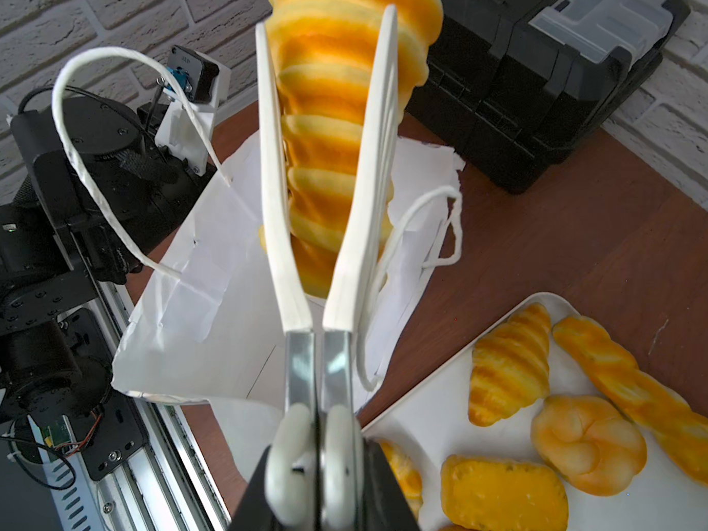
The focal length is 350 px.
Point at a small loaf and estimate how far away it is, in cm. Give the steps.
Pixel: (508, 497)
Edge pixels: (441, 491), (567, 502)
Span in pixels = √((567 - 441)² + (502 - 491)²) = 126 px
Actual span ≈ 11.4 cm
Distance from the camera = focal length × actual span / span in pixels = 350 × 11.4 / 126 = 31.7 cm
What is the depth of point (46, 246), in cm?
25.3
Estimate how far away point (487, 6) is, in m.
0.364
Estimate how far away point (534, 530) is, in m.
0.319
